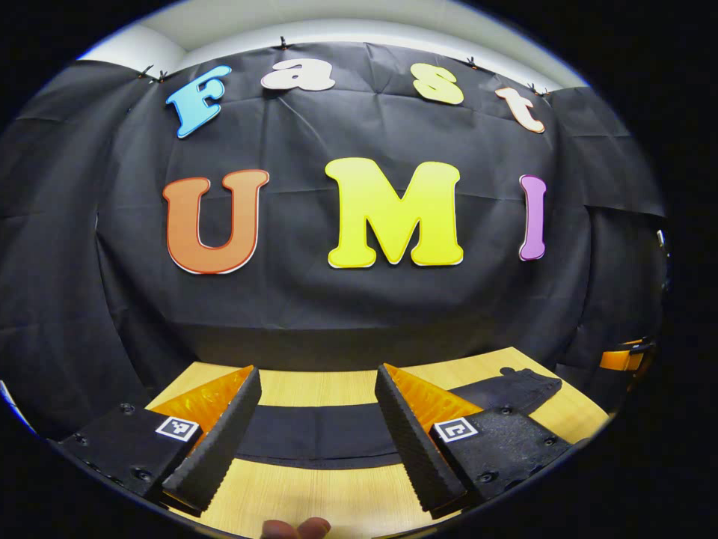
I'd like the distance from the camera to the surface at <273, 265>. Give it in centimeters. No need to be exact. Approx. 52 cm
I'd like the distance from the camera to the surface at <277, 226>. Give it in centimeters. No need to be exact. Approx. 51 cm
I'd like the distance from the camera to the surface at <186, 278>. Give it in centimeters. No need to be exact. Approx. 49 cm
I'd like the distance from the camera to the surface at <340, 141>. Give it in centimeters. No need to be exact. Approx. 50 cm
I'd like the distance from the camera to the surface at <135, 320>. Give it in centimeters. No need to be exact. Approx. 48 cm
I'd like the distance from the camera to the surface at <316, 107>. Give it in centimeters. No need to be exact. Approx. 48 cm
